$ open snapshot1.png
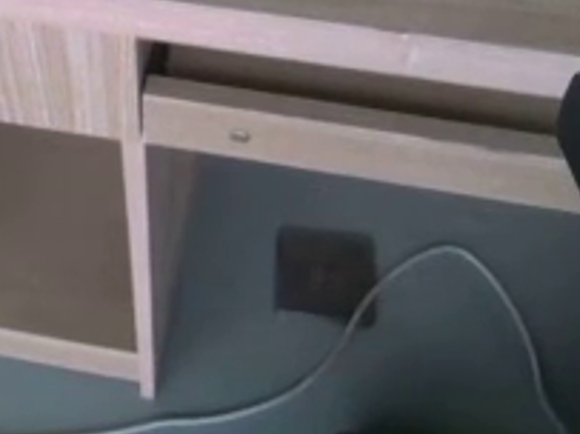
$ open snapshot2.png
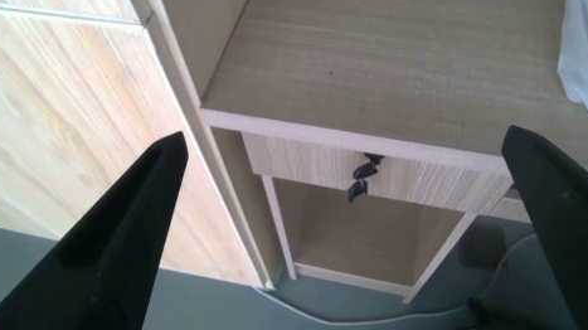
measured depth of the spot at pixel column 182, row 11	13.5 inches
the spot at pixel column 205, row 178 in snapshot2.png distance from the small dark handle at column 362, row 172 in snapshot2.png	8.0 inches
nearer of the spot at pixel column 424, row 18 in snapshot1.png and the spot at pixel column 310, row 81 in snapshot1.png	The spot at pixel column 424, row 18 in snapshot1.png
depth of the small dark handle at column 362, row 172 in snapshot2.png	16.4 inches
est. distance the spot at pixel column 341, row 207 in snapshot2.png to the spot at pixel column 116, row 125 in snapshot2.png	25.7 inches
